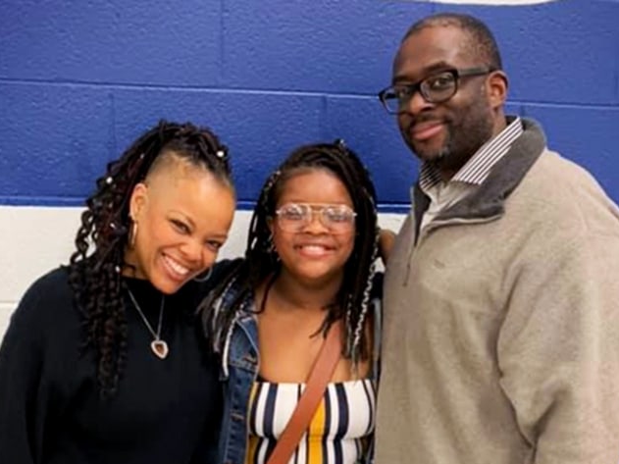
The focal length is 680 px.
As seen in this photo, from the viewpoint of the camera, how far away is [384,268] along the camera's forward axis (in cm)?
165

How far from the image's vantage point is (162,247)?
4.15ft

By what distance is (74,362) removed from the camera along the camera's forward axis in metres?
1.23

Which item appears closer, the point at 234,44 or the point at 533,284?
the point at 533,284

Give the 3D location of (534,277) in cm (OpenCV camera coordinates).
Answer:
(38, 8, 116)

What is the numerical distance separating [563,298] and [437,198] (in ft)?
1.21

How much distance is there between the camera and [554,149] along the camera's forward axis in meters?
1.87

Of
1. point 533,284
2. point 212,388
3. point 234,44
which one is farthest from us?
point 234,44

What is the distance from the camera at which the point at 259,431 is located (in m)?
1.46

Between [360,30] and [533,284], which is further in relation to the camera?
[360,30]

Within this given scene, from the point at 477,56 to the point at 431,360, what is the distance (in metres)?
0.59

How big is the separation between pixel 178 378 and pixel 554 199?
78 cm

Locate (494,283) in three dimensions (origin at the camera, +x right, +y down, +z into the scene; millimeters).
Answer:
(329, 91, 1215)

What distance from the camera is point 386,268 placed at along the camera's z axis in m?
1.55

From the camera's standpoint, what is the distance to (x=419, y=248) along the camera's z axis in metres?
1.36

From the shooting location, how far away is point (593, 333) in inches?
44.2

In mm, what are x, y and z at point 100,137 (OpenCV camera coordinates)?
(-506, -228, 1630)

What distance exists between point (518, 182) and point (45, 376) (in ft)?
3.03

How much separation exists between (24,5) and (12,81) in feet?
0.58

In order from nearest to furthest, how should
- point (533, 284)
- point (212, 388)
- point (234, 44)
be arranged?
point (533, 284) < point (212, 388) < point (234, 44)

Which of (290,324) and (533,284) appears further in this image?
(290,324)

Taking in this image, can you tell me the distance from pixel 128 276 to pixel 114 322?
11 centimetres

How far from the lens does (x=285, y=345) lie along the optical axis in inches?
60.3
